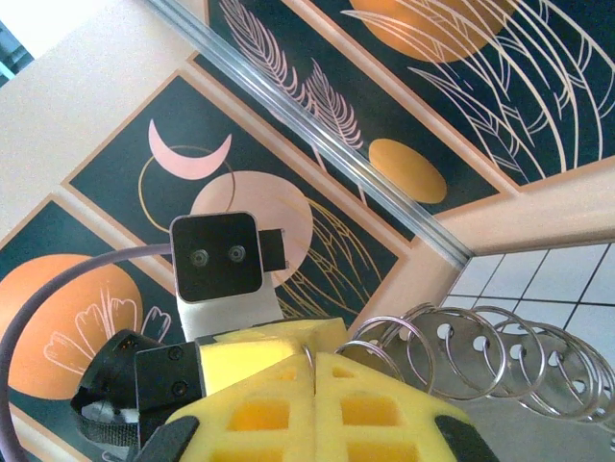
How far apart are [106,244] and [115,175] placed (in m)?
0.135

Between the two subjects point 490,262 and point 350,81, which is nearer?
point 350,81

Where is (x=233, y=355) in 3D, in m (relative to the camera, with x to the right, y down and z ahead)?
(-0.021, 0.035, 0.109)

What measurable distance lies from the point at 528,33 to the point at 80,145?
0.745m

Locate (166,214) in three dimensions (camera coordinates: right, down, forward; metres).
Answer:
(-0.277, -0.041, 0.747)

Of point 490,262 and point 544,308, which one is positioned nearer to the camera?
point 544,308

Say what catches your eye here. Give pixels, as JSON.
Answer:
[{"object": "strip", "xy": [543, 390]}]

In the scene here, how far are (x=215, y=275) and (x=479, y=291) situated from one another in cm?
62.2

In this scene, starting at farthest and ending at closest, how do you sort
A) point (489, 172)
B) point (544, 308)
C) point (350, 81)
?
point (350, 81)
point (489, 172)
point (544, 308)

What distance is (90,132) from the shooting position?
2.399 feet

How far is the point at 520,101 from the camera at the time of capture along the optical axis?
0.452 meters

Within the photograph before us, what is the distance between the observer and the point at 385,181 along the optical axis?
2.670 feet

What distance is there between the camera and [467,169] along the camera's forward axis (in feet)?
2.027

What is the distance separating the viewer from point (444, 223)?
812 millimetres

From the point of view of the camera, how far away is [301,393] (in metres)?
0.071

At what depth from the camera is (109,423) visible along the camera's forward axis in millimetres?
218

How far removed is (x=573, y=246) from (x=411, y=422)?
24.60 inches

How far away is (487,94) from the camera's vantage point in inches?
18.67
